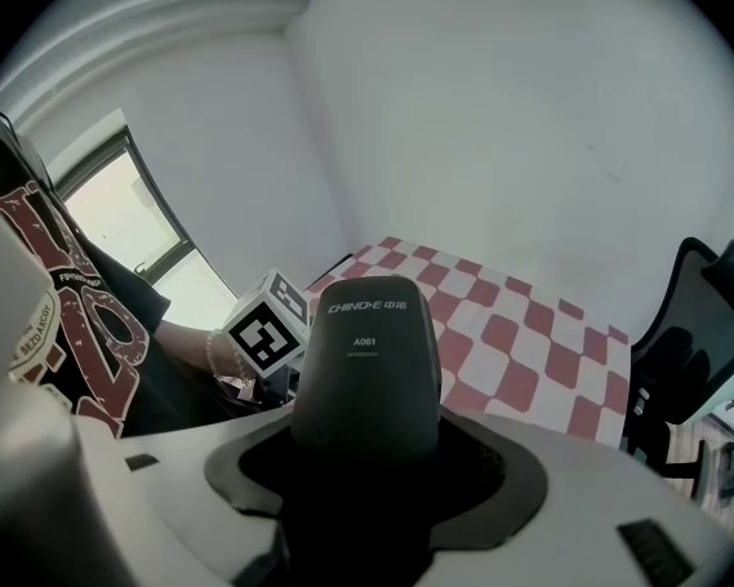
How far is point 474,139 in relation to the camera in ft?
2.187

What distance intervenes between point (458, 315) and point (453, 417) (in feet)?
1.168

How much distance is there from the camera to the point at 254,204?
112.2 cm

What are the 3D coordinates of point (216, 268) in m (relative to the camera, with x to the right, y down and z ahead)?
(-0.970, -0.172, 1.080)

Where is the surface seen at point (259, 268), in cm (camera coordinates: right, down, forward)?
(-77.2, -18.5, 131.1)

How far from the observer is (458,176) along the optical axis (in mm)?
825

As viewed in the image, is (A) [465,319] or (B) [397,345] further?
(A) [465,319]

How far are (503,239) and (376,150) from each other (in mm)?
861

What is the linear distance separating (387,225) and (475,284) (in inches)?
40.63

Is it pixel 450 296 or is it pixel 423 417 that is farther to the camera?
pixel 450 296

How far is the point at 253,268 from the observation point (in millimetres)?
1277

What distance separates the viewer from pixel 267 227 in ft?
4.088

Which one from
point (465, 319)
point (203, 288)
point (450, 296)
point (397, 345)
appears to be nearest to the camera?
point (397, 345)

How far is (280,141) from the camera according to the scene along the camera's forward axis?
1.056 meters

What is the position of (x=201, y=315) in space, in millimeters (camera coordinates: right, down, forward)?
(-1433, 166, 1395)

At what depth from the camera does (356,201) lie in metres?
1.399

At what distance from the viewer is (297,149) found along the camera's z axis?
1158 millimetres

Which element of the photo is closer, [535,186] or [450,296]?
[450,296]

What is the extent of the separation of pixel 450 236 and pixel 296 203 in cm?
108.5

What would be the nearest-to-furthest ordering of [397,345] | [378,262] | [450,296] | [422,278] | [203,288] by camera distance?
1. [397,345]
2. [450,296]
3. [422,278]
4. [378,262]
5. [203,288]

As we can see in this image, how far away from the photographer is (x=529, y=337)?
31.3cm

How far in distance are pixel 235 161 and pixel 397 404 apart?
1.434 meters

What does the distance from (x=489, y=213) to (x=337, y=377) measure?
1.068 metres
